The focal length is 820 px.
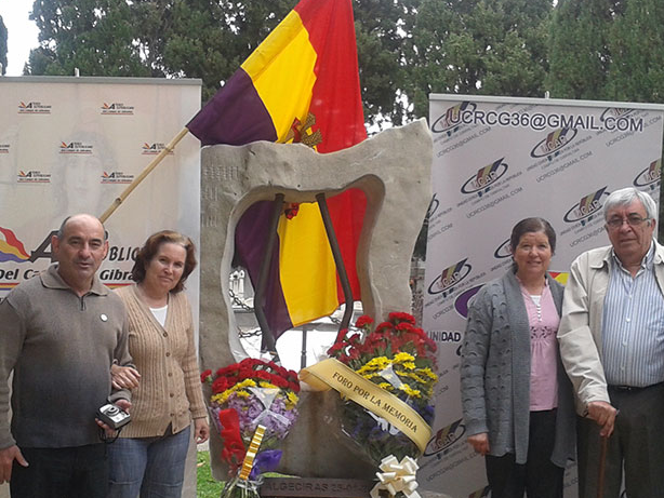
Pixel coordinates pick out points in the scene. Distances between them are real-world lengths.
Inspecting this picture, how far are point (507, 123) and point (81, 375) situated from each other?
2.40 metres

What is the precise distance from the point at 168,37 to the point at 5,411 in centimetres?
1666

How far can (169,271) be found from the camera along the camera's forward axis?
3.33m

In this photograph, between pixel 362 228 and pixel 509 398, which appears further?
pixel 362 228

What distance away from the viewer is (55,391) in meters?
2.86

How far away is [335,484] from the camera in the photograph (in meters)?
3.52

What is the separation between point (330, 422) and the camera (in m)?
3.62

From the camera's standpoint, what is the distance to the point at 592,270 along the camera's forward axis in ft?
11.5

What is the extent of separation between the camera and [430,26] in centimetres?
1938

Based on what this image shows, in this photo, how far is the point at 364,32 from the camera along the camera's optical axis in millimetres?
18183

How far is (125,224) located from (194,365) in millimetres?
931

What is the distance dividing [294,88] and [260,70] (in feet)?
0.74

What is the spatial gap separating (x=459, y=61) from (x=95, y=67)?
26.5 feet

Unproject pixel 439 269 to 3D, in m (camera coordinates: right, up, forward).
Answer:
(0.54, -0.10, 4.10)

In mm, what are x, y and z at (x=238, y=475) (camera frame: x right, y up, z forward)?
(-392, -951, 3415)

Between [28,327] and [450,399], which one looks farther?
[450,399]

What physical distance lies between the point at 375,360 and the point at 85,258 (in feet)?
4.17

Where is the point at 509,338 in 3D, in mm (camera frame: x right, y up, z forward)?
(748, -378, 3448)

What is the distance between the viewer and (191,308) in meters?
3.88

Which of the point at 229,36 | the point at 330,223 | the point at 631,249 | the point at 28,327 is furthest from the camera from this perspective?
the point at 229,36

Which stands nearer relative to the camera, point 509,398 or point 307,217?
point 509,398

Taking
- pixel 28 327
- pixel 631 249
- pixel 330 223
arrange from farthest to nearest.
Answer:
pixel 330 223
pixel 631 249
pixel 28 327

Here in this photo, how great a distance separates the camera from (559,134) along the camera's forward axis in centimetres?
412
